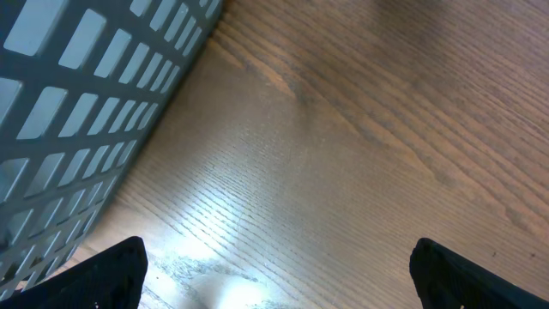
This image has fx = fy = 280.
Between the spot at (398, 56) and the spot at (4, 136), which is nearer the lens? Answer in a sentence.
Comparing how far the spot at (4, 136) and the spot at (398, 56) are from the camera, the nearer is the spot at (4, 136).
What's the z-distance of the spot at (345, 143) from the camera? In centimeters, please. Answer in a sentence.
The depth at the spot at (345, 143) is 28.2 cm.
Find the real distance, not the image one, between the spot at (51, 74) and the spot at (398, 56). In centimeters, please. Answer in a sentence.
The straight-line distance between the spot at (51, 74) and the spot at (398, 56) is 27.5 cm.
How much distance lies between the spot at (346, 46) and the spot at (345, 143), point to point? In centimeters, please. Answer in a sentence.
The distance of the spot at (346, 46) from the spot at (345, 143) is about 9.6 cm.
